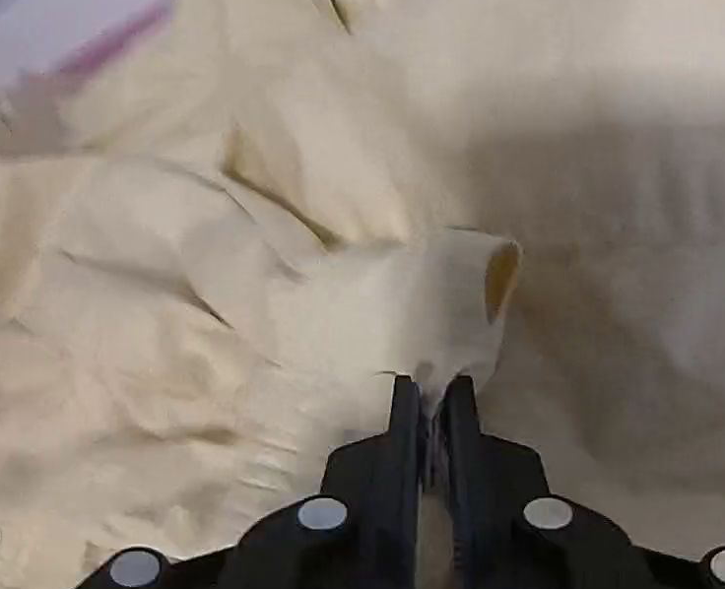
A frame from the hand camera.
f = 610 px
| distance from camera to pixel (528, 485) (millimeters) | 86 |
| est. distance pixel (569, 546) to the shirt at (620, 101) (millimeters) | 96 |
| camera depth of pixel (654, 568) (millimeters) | 70 |
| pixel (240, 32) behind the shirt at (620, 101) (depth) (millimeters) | 201 |
